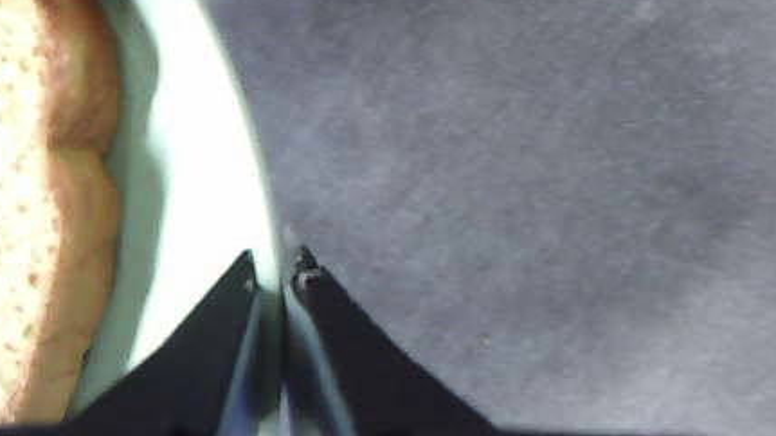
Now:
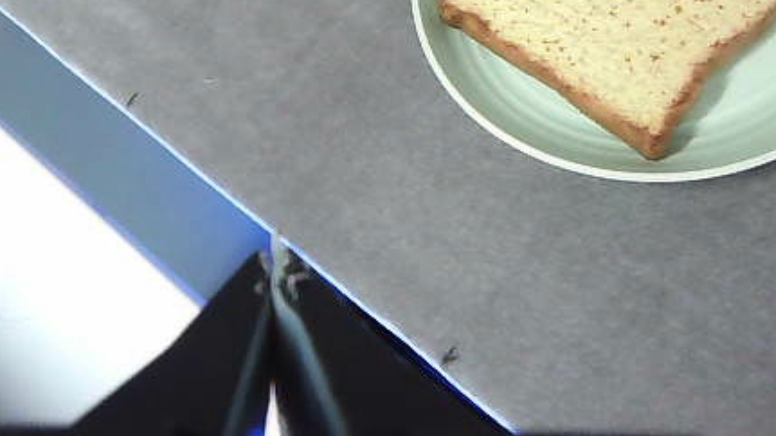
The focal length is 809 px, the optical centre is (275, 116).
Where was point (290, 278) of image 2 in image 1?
on the gripper
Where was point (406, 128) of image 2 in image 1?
hidden
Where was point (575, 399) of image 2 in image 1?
out of view
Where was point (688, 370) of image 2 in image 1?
out of view
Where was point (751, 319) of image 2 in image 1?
out of view
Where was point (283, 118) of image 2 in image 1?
hidden
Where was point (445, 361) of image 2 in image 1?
out of view
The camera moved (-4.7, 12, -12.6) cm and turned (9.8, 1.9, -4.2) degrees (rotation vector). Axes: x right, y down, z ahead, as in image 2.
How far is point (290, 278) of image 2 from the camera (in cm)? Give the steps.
In image 1: it moves with the camera, so can't triangulate
Depth by eye ≈ 11.7 cm
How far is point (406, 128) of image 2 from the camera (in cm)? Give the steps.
In image 1: hidden, so can't triangulate
Depth by eye ≈ 38.3 cm
